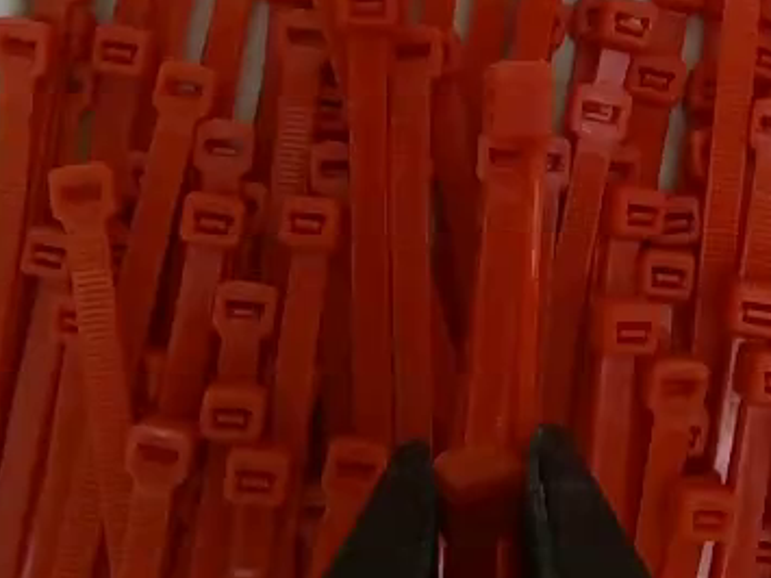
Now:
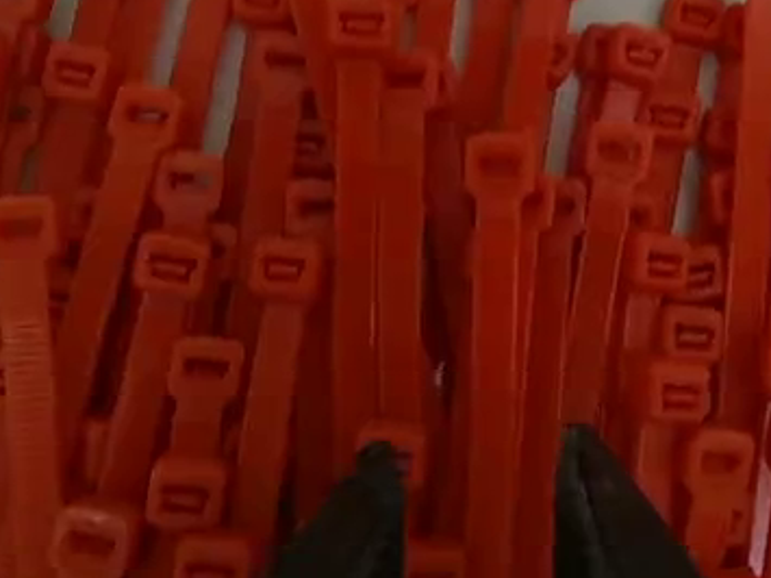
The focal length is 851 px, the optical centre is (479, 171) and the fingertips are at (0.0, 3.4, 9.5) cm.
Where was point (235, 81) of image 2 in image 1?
[261, 53]
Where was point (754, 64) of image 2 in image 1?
[732, 31]
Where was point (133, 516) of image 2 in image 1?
[190, 431]
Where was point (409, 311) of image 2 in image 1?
[417, 259]
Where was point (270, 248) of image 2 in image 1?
[295, 205]
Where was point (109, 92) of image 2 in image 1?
[151, 68]
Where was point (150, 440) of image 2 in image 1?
[201, 368]
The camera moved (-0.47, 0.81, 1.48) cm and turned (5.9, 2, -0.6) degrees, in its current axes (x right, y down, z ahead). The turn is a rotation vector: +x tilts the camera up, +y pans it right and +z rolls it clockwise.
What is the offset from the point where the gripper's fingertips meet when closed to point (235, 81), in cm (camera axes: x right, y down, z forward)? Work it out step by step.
In image 1: (261, 53)
Lens distortion: small
With the camera's turn undone = (261, 53) rotated by (-5.9, -2, 0.6) degrees = (232, 138)
Parallax in y = 138 - 81 = 57 px
Pixels from centre = 138 - 171 = -33 px
Depth = (focal length * move down - pixels from centre * move ahead) / parallax = (851 * 0.81 - (-33) * 1.48) / 57 = (689.31 - (-48.84)) / 57 = 738.15 / 57 = 12.9 cm
Right of the camera = (x - centre x) * depth / focal length = (235 - 479) * 12.9 / 851 = -3.7 cm
Down from the camera = (y - centre y) * depth / focal length = (81 - 171) * 12.9 / 851 = -1.4 cm
Offset = (right, down, depth) - fingertips = (-3.7, -1.4, 12.9) - (0.0, 3.4, 9.5) = (-3.7, -4.8, 3.4) cm
Between the fingers? no
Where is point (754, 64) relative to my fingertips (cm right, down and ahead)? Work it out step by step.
In image 1: (732, 31)
Lens distortion: small
With the camera's turn undone = (732, 31) rotated by (-5.9, -2, 0.6) degrees = (698, 123)
Parallax in y = 123 - 64 = 59 px
Pixels from centre = 123 - 171 = -48 px
Depth = (focal length * move down - pixels from centre * move ahead) / parallax = (851 * 0.81 - (-48) * 1.48) / 59 = (689.31 - (-71.04)) / 59 = 760.35 / 59 = 12.9 cm
Right of the camera = (x - centre x) * depth / focal length = (754 - 479) * 12.9 / 851 = 4.2 cm
Down from the camera = (y - centre y) * depth / focal length = (64 - 171) * 12.9 / 851 = -1.6 cm
Offset = (right, down, depth) - fingertips = (4.2, -1.6, 12.9) - (0.0, 3.4, 9.5) = (4.2, -5.0, 3.4) cm
Between the fingers? no
